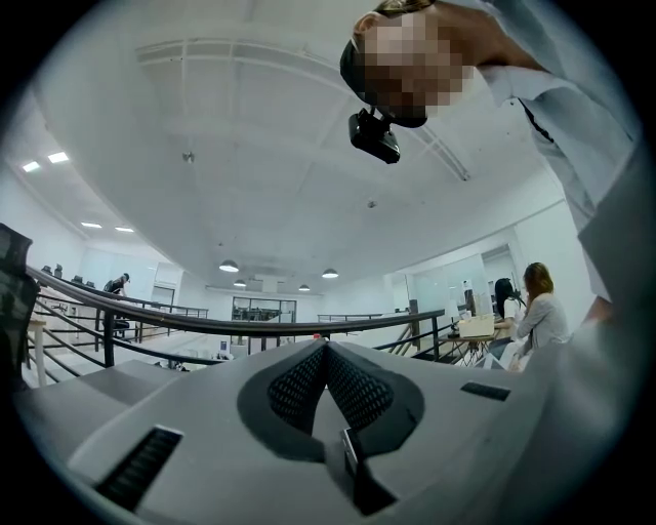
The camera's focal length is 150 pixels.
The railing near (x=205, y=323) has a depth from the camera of 0.7 metres.
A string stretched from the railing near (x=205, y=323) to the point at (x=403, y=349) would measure 3.7 metres.
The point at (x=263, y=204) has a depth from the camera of 3.4 metres.
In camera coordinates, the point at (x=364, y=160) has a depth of 2.4 metres.
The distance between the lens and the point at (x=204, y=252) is 4.6 metres.
